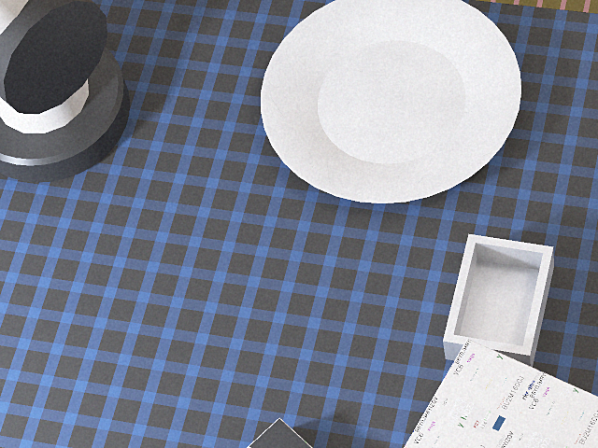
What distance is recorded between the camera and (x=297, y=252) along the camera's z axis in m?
1.606

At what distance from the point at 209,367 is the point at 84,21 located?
0.294m

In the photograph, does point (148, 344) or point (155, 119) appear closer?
point (148, 344)

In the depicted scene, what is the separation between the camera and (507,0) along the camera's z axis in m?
2.681

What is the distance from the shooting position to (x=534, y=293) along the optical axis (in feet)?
4.998

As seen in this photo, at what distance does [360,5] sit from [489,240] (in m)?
0.274

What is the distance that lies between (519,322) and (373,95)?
25.2cm

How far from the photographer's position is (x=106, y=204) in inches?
65.13

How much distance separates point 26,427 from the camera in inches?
61.27

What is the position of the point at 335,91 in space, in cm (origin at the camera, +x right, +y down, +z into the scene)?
(3.2, -11.4, 167.9)

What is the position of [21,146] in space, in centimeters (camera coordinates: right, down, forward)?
(-23.4, -6.6, 165.4)

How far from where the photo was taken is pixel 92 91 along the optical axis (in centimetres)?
167.3

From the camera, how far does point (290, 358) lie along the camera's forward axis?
5.109 ft

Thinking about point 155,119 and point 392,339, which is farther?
point 155,119

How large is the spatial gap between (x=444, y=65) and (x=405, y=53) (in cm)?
3.6

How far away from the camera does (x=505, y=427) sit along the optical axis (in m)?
1.433
